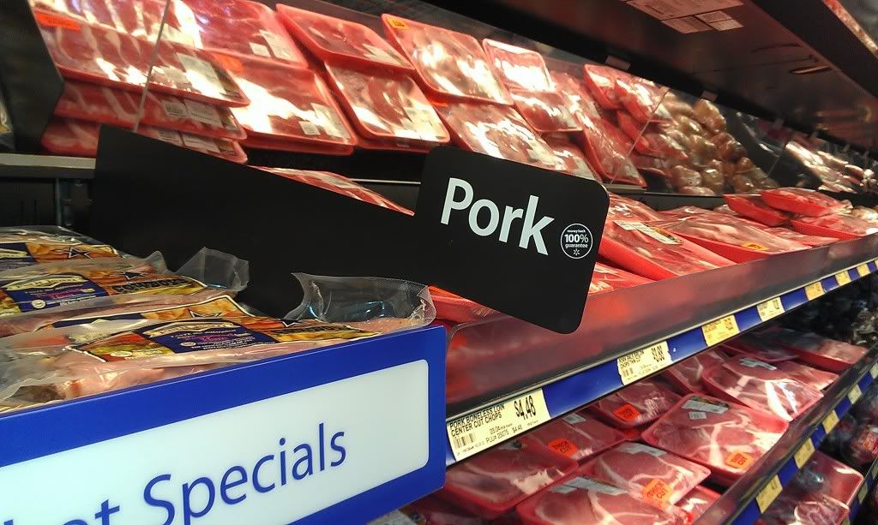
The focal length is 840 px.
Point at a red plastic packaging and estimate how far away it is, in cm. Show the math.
Position in the image: (153, 110)
Opposite edges: (62, 98), (243, 129)
Span in the image = √((243 - 62)² + (129 - 98)²) = 184 px
True span ≈ 21.2 cm
Depth = focal length · true span / span in the image = 840 · 21.2 / 184 = 96.8 cm
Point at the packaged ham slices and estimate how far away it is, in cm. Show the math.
Position in the image: (716, 435)
Opposite edges: (649, 427), (778, 438)
Span in the image = √((778 - 649)² + (438 - 427)²) = 129 px
True span ≈ 21.7 cm
Depth = focal length · true span / span in the image = 840 · 21.7 / 129 = 141.3 cm
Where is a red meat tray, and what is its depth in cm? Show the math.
Position in the image: (446, 61)
Opposite edges: (381, 17), (511, 103)
Span in the image = √((511 - 381)² + (103 - 17)²) = 156 px
True span ≈ 24.8 cm
Depth = focal length · true span / span in the image = 840 · 24.8 / 156 = 133.5 cm
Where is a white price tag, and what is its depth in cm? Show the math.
Position in the image: (497, 423)
Opposite edges: (451, 444), (545, 402)
Span in the image = √((545 - 451)² + (444 - 402)²) = 103 px
True span ≈ 9.1 cm
Depth = focal length · true span / span in the image = 840 · 9.1 / 103 = 74.2 cm
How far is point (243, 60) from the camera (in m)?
1.118
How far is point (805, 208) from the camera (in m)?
1.701
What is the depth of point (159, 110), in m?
0.975
